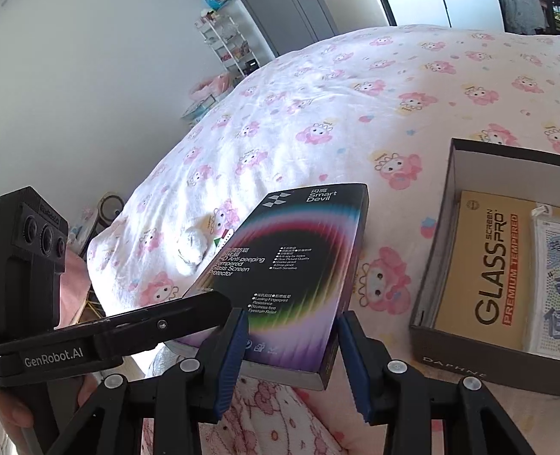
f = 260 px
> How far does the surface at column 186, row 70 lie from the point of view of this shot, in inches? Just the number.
78.1
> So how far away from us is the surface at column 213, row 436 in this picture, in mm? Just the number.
155
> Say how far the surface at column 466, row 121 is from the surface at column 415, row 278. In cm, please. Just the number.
34.3
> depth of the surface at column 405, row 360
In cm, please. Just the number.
22.9
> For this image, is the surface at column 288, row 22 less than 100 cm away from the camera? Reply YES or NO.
NO
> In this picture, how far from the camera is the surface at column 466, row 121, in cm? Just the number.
37.7
